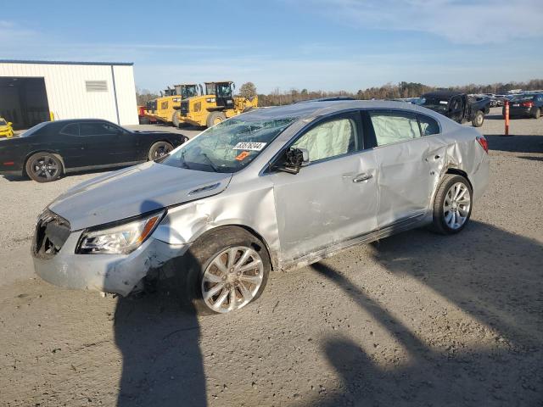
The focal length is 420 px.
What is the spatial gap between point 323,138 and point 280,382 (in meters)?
2.25

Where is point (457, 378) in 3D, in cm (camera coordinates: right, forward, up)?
(112, 255, -105)

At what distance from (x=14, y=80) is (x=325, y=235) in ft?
124

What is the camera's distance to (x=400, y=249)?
4656 mm

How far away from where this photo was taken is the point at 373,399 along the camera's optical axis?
2.41m

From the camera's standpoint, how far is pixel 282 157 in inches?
143

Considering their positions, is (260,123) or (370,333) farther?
(260,123)

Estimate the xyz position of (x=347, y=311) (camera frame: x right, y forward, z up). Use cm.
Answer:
(61, 340, -87)

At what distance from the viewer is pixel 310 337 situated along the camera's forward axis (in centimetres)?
307

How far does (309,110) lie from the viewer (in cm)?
417

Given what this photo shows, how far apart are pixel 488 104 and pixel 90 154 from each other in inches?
876

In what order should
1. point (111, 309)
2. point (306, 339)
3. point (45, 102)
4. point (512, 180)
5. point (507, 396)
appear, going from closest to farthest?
point (507, 396) < point (306, 339) < point (111, 309) < point (512, 180) < point (45, 102)

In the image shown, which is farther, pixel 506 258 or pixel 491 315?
pixel 506 258

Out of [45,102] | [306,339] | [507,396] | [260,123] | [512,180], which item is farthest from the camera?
[45,102]

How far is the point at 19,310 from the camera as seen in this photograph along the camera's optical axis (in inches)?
143

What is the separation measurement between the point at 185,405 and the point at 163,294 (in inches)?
38.4

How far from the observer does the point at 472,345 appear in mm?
2871

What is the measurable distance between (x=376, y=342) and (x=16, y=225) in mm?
5642

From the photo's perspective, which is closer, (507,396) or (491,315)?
(507,396)

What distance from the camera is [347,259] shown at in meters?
4.45

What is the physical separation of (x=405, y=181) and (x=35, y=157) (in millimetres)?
8812

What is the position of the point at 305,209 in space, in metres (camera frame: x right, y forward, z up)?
(0.30, 3.66, -0.05)

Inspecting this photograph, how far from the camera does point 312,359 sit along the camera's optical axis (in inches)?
111
